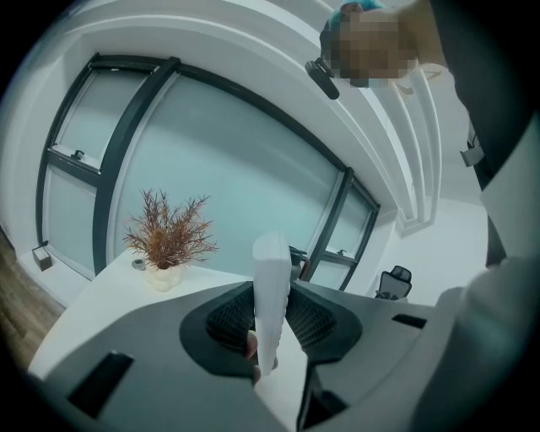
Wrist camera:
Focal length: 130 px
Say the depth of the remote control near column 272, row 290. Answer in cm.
8.1cm
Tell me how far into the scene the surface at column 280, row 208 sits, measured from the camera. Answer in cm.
95.9cm
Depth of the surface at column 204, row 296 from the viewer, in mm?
71mm
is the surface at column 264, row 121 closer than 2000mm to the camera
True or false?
true
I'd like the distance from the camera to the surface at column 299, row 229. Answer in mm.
1067mm
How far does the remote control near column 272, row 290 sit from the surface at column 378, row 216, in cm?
203.4cm
